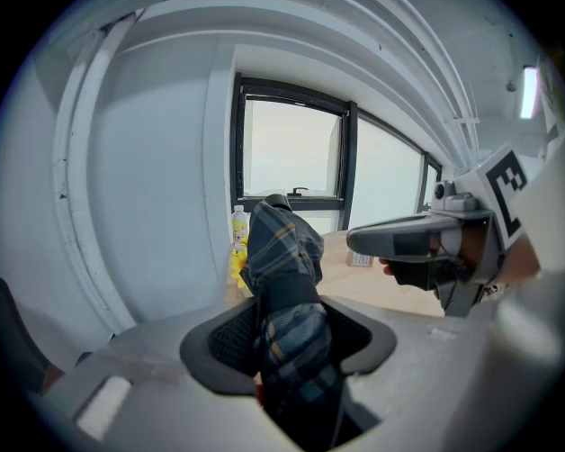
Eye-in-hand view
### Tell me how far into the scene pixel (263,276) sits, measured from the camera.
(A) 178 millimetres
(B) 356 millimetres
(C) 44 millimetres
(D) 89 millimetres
D

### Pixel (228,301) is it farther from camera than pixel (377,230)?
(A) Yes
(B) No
A

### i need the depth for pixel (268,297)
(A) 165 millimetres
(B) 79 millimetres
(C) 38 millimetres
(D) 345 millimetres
B

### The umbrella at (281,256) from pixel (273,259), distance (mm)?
6 millimetres

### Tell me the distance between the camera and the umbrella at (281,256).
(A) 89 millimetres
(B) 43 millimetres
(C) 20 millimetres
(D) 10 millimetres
A

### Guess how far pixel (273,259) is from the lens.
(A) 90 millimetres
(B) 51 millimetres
A

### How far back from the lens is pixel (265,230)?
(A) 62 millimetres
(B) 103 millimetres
B

